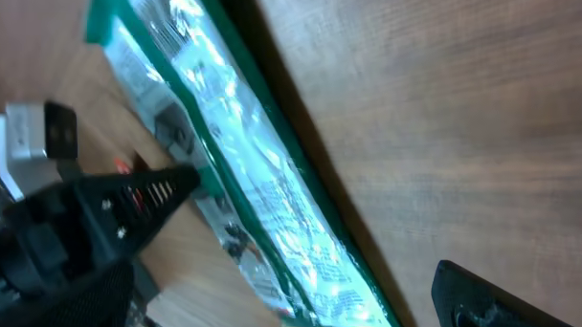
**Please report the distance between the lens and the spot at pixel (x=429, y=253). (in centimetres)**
approx. 14.8 centimetres

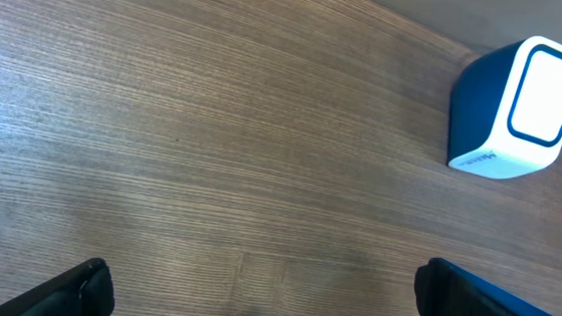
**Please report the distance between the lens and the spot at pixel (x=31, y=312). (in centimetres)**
approx. 6.3 centimetres

